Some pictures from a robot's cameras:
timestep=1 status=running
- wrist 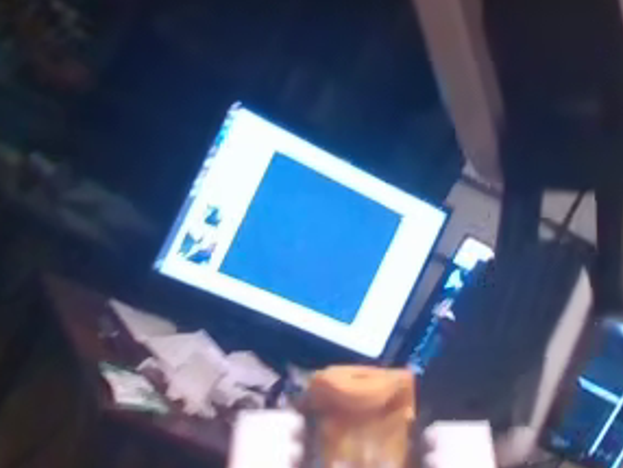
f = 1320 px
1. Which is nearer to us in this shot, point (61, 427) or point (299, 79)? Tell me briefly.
Point (61, 427), I think.
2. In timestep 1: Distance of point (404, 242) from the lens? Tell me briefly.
6.6 ft from the camera.
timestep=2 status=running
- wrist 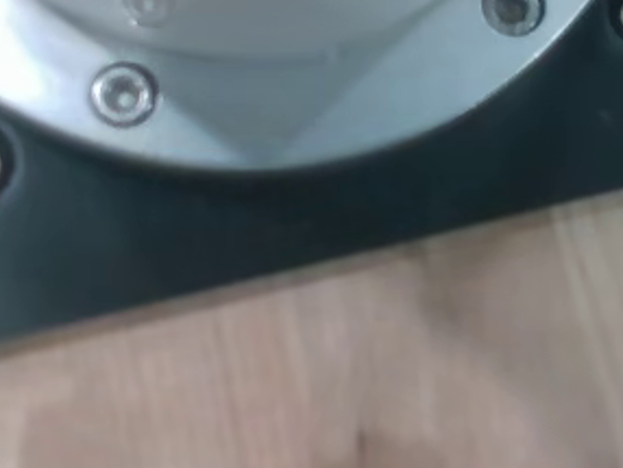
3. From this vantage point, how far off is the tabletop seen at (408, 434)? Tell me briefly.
Close to 0.6 ft.
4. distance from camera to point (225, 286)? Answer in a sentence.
It's 0.6 ft away.
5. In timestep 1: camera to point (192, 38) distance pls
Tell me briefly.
About 9.5 ft.
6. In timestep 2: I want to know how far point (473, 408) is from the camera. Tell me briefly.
About 0.6 ft from the camera.
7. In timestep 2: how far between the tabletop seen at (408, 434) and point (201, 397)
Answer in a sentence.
They're about 0.1 ft apart.
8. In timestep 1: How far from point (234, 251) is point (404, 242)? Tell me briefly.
About 0.9 ft, straight-line.
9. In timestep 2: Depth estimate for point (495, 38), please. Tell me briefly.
Close to 0.6 ft.
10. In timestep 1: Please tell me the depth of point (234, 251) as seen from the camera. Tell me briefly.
6.4 ft, roughly.
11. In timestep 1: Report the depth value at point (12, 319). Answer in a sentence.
It's about 7.0 ft away.
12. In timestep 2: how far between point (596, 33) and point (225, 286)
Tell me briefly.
Straight line: 0.2 ft.
